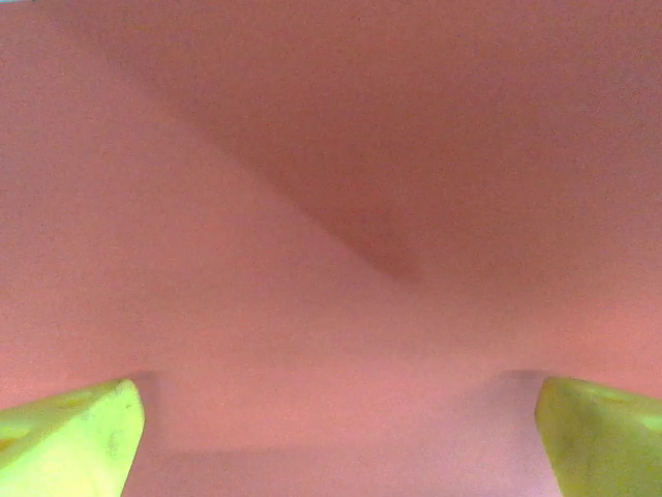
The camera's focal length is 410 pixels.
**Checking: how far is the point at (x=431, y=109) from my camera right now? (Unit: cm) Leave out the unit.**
8

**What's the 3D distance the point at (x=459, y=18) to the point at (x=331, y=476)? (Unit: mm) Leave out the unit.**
118

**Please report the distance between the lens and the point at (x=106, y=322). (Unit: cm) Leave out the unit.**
10

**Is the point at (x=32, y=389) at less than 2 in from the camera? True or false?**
False.

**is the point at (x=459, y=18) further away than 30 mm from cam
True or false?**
True.

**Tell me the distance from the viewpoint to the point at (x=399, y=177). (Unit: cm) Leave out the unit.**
9

